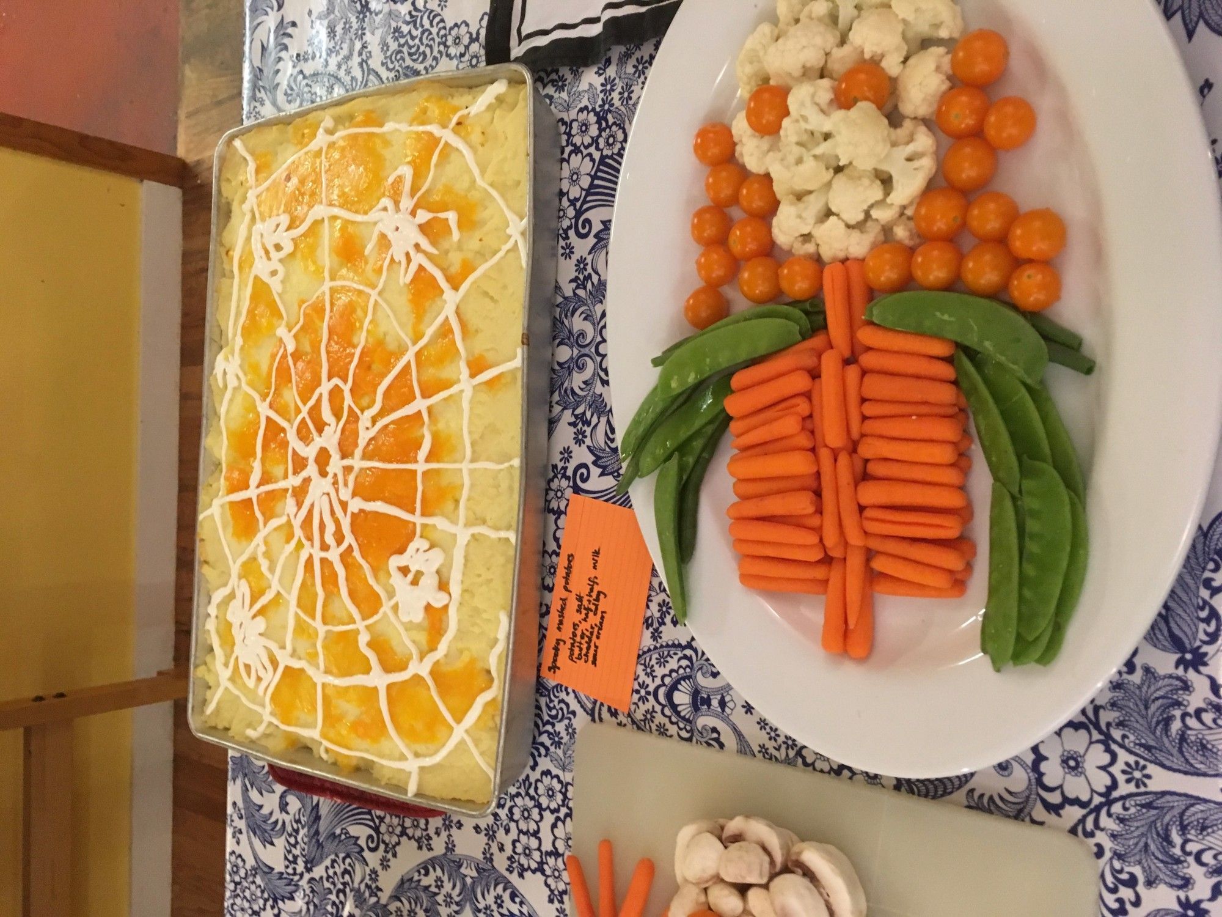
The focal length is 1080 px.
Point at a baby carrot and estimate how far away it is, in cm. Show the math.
Pixel: (909, 494)
Endpoints: (856, 491), (966, 497)
Span in pixels = sqrt((966 - 856)^2 + (497 - 491)^2) = 110 px
Physical span ≈ 4.7 cm
Distance = focal length * physical span / span in pixels = 1080 * 4.7 / 110 = 46.1 cm
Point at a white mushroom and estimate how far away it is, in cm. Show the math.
Pixel: (761, 837)
Endpoints: (729, 821), (788, 851)
Span in pixels = sqrt((788 - 729)^2 + (851 - 821)^2) = 66 px
Physical span ≈ 3.0 cm
Distance = focal length * physical span / span in pixels = 1080 * 3.0 / 66 = 49.1 cm
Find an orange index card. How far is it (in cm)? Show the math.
Pixel: (597, 601)
Endpoints: (592, 697), (605, 504)
Span in pixels = sqrt((605 - 592)^2 + (697 - 504)^2) = 193 px
Physical span ≈ 10.5 cm
Distance = focal length * physical span / span in pixels = 1080 * 10.5 / 193 = 58.8 cm
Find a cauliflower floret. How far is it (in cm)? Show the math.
Pixel: (908, 161)
Endpoints: (899, 203), (916, 121)
Span in pixels = sqrt((916 - 899)^2 + (203 - 121)^2) = 84 px
Physical span ≈ 3.6 cm
Distance = focal length * physical span / span in pixels = 1080 * 3.6 / 84 = 46.3 cm
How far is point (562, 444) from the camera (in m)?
0.607
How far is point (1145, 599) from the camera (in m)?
0.409
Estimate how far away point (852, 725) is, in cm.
47.6
